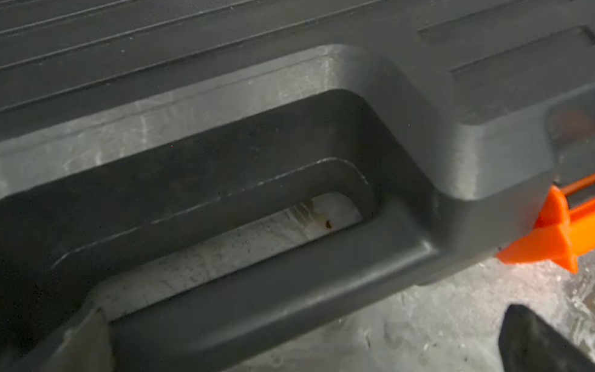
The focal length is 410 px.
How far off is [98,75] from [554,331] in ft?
0.41

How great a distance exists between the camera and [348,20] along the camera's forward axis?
0.390 feet

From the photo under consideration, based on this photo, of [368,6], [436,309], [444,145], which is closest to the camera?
[444,145]

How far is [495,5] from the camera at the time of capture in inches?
4.67

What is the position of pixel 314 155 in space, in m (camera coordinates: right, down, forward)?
(0.005, -0.009, 0.120)

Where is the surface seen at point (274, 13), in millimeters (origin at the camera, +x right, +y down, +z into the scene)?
(-8, -52, 122)

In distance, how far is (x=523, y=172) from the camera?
9.5 centimetres

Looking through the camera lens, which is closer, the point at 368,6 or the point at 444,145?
the point at 444,145

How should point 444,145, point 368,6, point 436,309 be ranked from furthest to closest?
1. point 436,309
2. point 368,6
3. point 444,145

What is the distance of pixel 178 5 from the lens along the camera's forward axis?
127mm

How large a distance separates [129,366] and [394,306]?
0.295ft

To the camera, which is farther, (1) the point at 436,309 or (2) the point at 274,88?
(1) the point at 436,309

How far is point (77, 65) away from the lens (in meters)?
0.12

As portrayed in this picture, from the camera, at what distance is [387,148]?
113mm

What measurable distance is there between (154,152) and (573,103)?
4.17 inches

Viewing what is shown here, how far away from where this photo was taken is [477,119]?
0.325ft

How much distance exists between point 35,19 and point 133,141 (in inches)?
2.51

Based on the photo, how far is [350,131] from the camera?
0.12 meters

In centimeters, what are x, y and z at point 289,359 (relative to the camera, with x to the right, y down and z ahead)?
(-0.3, 5.3, 15.2)

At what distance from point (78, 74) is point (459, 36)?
0.11 m

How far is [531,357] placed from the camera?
0.315ft

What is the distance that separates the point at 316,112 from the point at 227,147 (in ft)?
0.08

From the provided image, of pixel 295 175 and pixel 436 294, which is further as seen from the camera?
pixel 436 294
